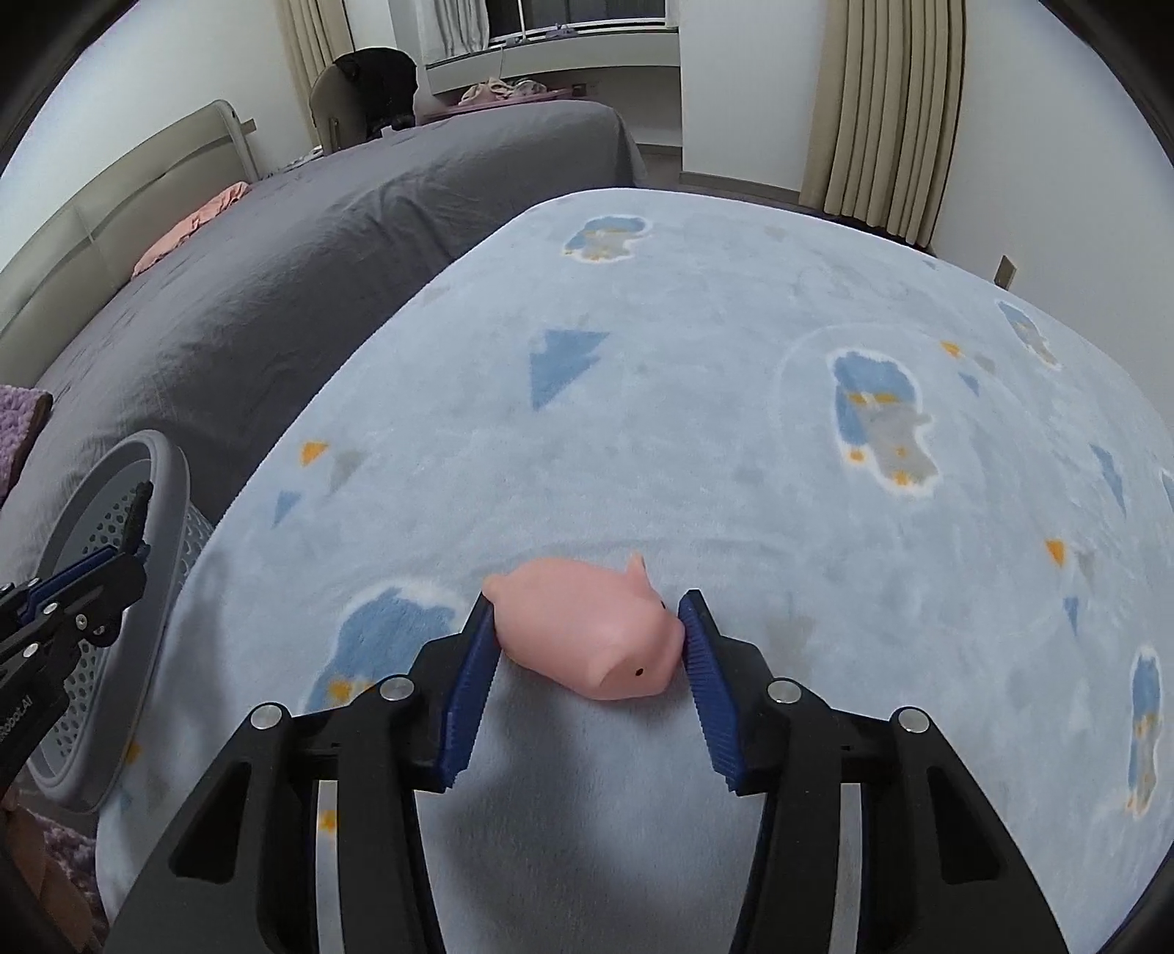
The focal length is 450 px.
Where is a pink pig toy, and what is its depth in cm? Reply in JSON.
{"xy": [596, 630], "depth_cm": 9.8}
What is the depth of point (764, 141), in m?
1.244
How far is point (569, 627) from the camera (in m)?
0.099
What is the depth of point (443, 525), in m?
0.150
